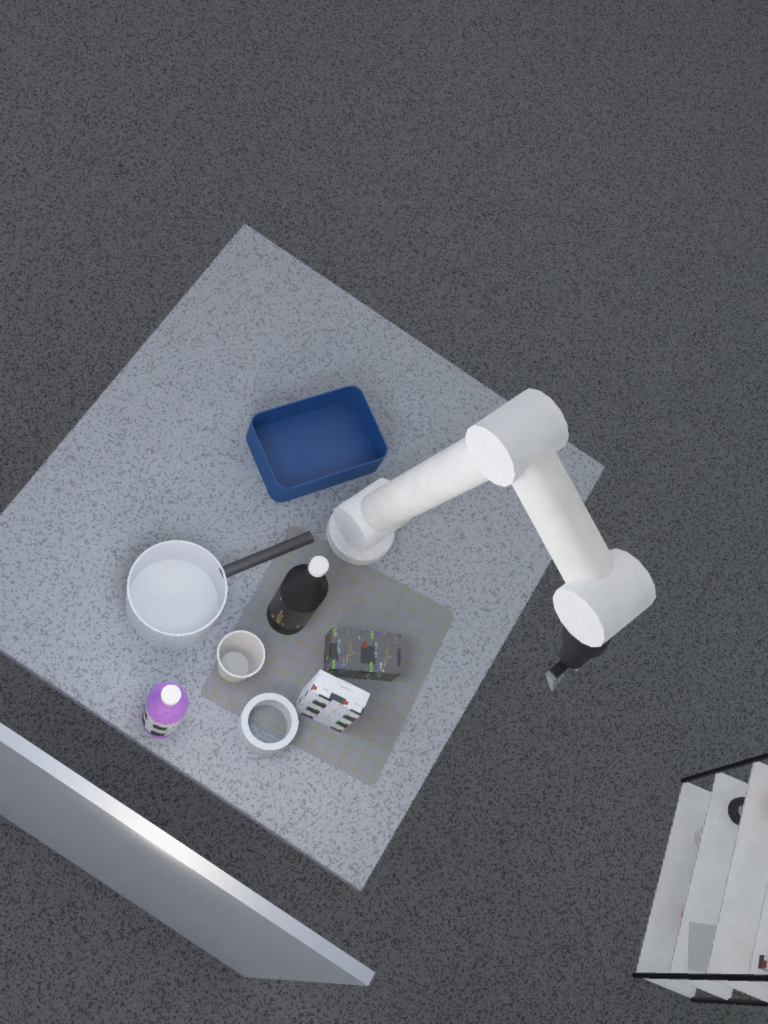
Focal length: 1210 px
deeper of the bottle @ column 298, row 596 and the surface at column 421, row 20: surface at column 421, row 20
depth at the pot @ column 186, row 588 (feet): 7
the box @ column 362, row 654 depth (from camera) (feet): 7
measured depth of the surface at column 236, row 561 (feet): 7
the surface at column 244, row 783 observed depth (feet): 7
camera range to the surface at column 219, row 595 (feet): 7
farther of the surface at column 276, row 606 and the surface at column 549, row 516: surface at column 276, row 606
